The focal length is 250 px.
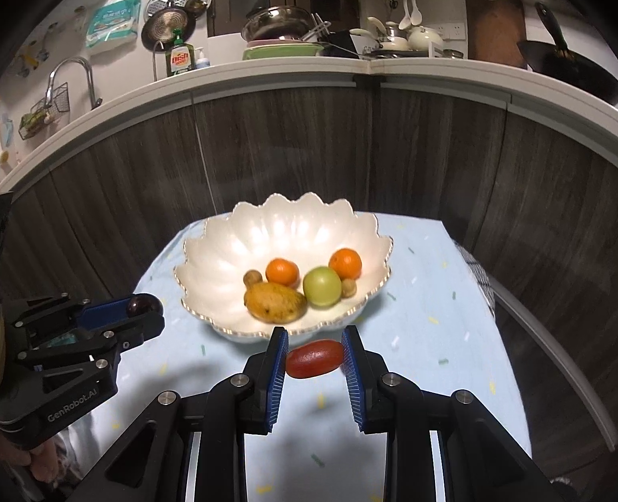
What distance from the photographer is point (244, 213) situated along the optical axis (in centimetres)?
40.8

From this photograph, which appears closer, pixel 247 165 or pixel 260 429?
pixel 260 429

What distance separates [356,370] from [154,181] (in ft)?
1.881

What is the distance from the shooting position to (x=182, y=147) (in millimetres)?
457

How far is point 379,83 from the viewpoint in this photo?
50.4 cm

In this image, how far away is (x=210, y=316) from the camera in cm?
26.1

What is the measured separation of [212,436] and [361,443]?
0.631ft

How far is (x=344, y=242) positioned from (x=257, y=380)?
32.1 cm

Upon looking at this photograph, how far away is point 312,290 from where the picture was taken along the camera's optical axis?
282 mm

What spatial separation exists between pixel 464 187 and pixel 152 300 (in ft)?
1.661

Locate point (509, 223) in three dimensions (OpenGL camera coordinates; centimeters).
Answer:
(34.5, 5.5, -31.9)

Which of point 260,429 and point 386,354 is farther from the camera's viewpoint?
point 386,354

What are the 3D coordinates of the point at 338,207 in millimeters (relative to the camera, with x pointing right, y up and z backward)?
(47, 70, -395)

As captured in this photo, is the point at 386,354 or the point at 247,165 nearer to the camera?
the point at 386,354

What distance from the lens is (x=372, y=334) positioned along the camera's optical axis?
0.885 ft

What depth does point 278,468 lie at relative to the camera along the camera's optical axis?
15.4 cm

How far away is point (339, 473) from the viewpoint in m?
0.147

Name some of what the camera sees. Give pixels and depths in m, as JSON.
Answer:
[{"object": "oblong red fruit", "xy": [315, 358], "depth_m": 0.108}]
